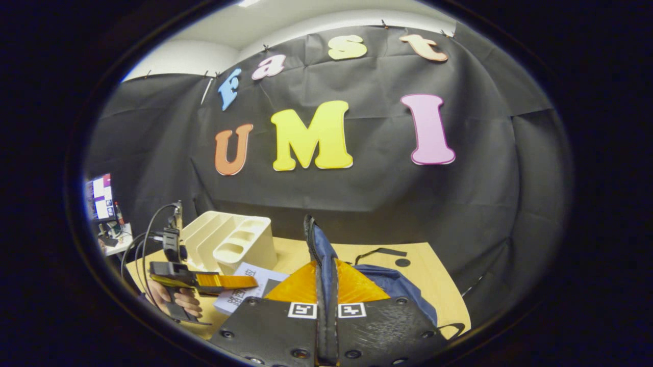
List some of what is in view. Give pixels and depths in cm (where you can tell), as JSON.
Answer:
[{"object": "bag", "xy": [318, 244], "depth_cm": 15.3}, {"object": "book", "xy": [243, 293]}]

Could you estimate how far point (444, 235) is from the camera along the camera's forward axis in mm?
525

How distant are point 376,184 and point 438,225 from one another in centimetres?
31.2

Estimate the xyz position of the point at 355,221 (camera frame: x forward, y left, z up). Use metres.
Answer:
(0.628, -0.121, -0.097)

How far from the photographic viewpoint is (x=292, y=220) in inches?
28.21

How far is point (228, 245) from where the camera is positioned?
0.41 metres

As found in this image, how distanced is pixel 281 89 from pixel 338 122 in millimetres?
402

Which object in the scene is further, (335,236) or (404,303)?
(335,236)

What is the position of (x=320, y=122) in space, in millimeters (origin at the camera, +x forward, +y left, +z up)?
(610, 14, 351)

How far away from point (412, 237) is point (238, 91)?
1.29 meters

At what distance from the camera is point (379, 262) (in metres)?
0.53

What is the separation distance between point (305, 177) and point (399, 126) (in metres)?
0.42

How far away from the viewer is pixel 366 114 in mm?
541

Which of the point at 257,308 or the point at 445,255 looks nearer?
the point at 257,308

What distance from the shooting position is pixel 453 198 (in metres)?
0.48

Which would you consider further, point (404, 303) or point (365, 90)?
point (365, 90)

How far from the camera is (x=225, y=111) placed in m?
0.76

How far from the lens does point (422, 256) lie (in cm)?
51.6
